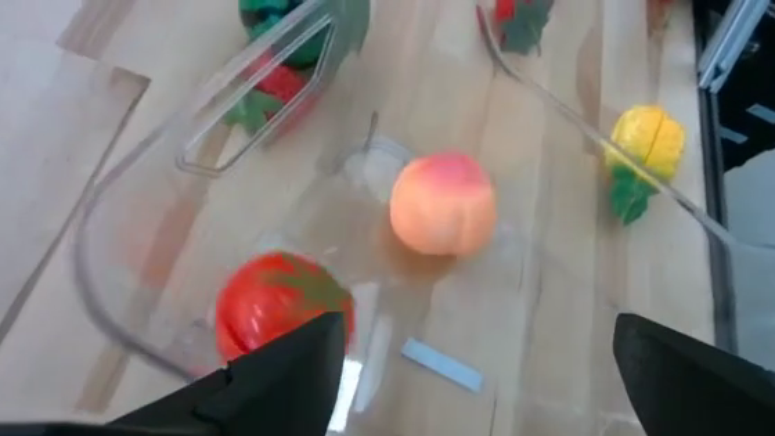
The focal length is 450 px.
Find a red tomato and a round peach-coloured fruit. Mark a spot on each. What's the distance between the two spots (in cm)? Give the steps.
Red tomato: at (278, 301), depth: about 16.7 cm
Round peach-coloured fruit: at (443, 204), depth: about 20.6 cm
Offset in the image plane: about 7.4 cm
Depth offset = 20.6 - 16.7 = 3.9 cm
Distance = sqrt(offset in the image plane^2 + depth offset^2) = sqrt(7.4^2 + 3.9^2) = 8.4 cm
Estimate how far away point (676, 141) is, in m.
0.285
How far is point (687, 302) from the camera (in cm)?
29.6
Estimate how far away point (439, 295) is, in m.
0.240
